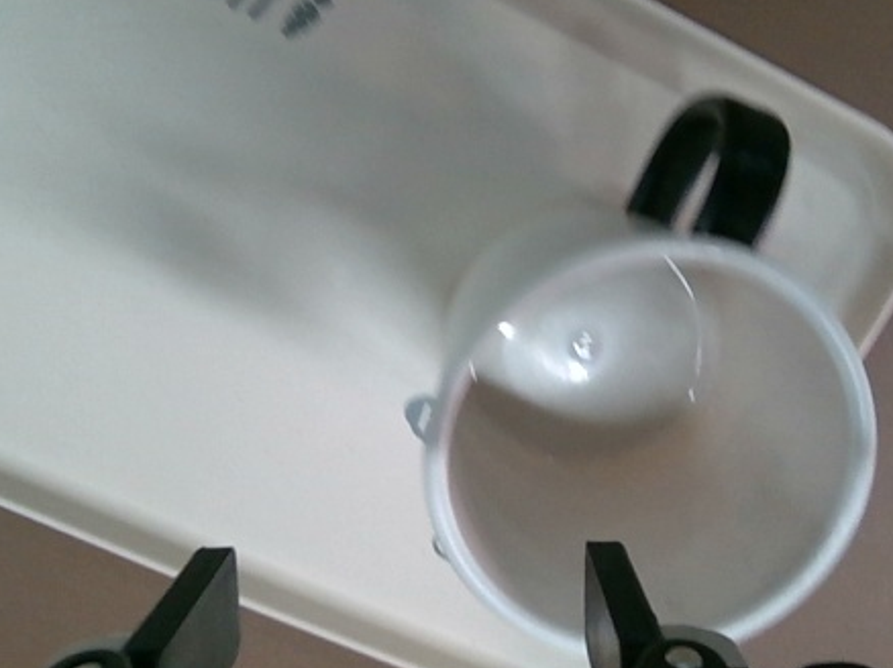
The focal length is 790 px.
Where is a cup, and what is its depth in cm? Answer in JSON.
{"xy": [651, 436], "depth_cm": 24.4}
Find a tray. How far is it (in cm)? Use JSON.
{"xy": [111, 188], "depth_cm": 23.3}
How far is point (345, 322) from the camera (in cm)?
24.4
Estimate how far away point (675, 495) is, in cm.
21.8
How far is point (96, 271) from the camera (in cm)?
23.9
